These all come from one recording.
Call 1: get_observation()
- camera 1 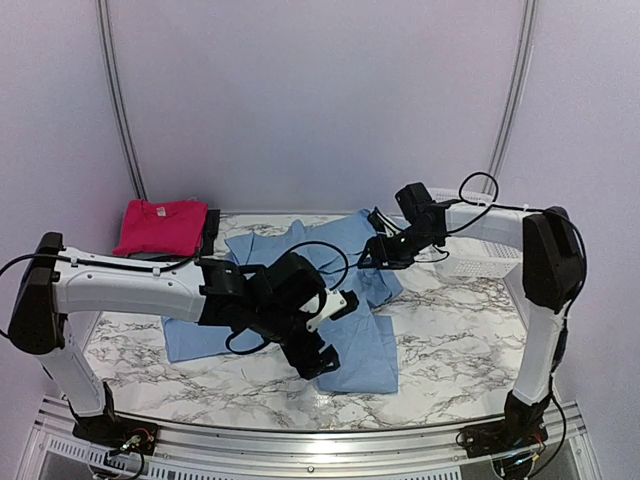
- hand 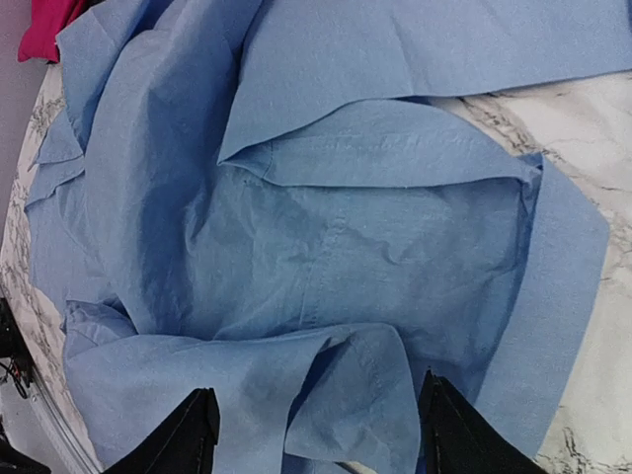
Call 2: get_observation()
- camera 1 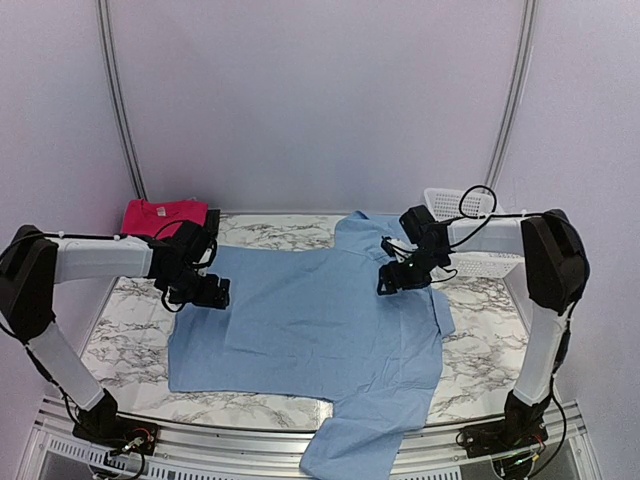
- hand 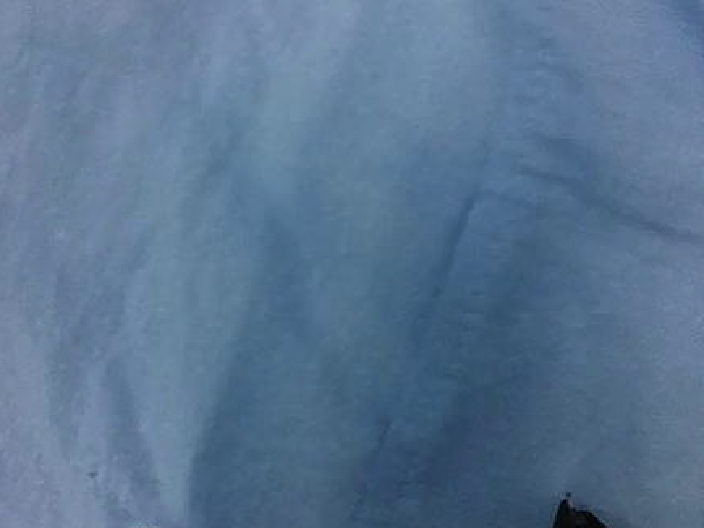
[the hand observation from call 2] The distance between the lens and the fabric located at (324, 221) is eleven centimetres.
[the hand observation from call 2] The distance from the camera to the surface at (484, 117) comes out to ten centimetres.
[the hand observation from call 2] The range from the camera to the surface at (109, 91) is twelve centimetres.
